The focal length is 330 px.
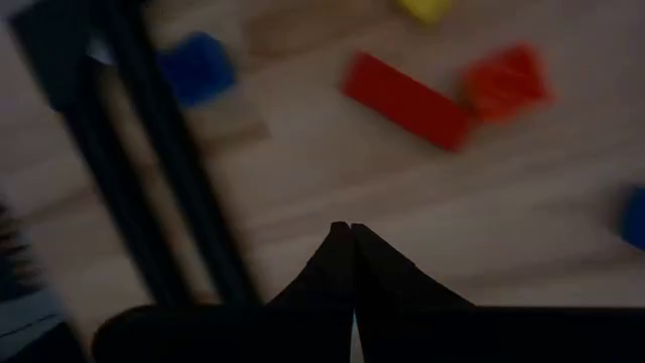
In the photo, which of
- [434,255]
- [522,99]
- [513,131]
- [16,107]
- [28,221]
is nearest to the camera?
[522,99]

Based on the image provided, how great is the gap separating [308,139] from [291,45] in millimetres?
58

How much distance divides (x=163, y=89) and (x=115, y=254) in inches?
5.76

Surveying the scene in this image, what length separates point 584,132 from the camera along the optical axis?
0.592 feet

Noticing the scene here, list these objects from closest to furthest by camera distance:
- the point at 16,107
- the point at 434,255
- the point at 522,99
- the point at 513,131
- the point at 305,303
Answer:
the point at 305,303, the point at 522,99, the point at 513,131, the point at 434,255, the point at 16,107

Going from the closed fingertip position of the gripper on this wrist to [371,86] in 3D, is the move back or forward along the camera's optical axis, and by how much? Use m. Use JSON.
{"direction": "forward", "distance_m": 0.072}

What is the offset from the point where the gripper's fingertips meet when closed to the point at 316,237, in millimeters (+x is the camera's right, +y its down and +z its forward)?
(-15, 18, 116)

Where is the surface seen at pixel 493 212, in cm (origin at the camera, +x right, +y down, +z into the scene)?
(10.4, 1.7, 20.0)

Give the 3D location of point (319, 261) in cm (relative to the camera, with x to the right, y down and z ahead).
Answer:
(-0.1, 1.8, 7.6)

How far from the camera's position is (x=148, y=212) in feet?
0.760

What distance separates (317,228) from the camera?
22.3 cm

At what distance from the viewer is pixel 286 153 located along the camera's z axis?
21.5cm

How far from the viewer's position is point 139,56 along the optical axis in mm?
197

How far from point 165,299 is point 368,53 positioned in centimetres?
21.8

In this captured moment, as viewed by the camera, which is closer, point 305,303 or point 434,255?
point 305,303

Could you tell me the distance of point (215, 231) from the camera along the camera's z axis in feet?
0.735

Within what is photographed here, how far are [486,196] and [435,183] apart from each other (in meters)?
0.031

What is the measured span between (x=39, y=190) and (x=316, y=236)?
228 millimetres

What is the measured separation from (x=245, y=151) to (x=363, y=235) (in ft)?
0.476

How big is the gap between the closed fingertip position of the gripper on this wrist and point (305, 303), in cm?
5.4

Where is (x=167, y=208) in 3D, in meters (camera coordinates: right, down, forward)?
(-0.116, 0.018, 0.240)

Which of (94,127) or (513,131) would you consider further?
(94,127)

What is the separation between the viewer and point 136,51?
196mm

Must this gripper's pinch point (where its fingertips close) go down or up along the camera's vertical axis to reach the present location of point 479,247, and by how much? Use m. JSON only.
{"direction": "down", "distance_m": 0.021}

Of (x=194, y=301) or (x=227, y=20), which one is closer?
(x=227, y=20)

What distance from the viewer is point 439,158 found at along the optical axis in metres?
0.198

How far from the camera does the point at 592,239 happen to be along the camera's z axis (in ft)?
0.634
